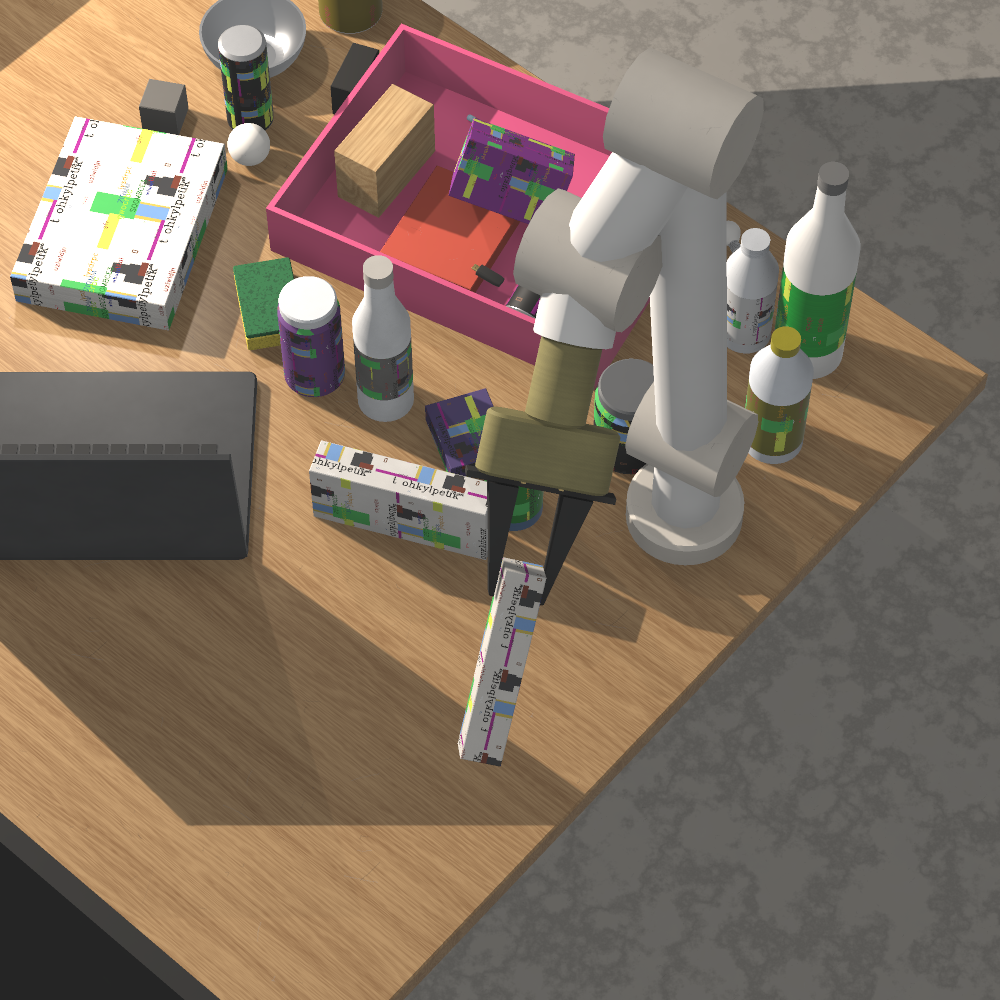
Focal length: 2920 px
The 3D distance between the plug near [488, 275] and the box near [501, 662] comes to 0.7 m.
How much farther the plug near [488, 275] is than the box near [501, 662] from the camera: 0.6 m.
The distance from the camera to the can near [245, 76] is 3.2 m.
The camera is separated from the spot at pixel [199, 311] by 3.2 m.
The Euclidean distance from the can near [245, 76] to the spot at pixel [117, 502] measures 0.6 m.
Of the two, the spot at pixel [85, 142] and the spot at pixel [656, 152], the one nearest the camera is the spot at pixel [656, 152].
